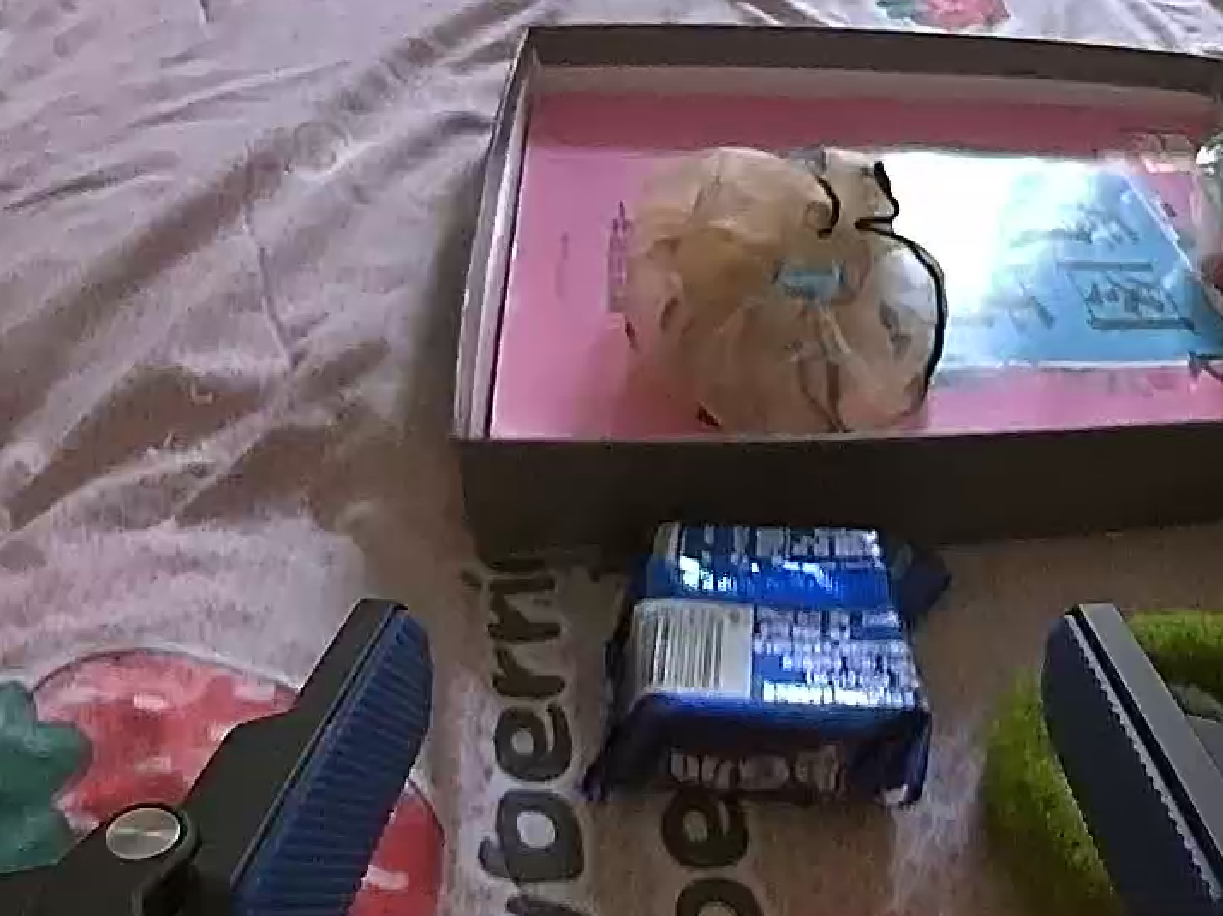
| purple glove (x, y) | Not in the image |
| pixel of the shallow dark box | (937, 478) |
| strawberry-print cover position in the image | (167, 230) |
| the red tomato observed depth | Red tomato not found |
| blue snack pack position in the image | (775, 684) |
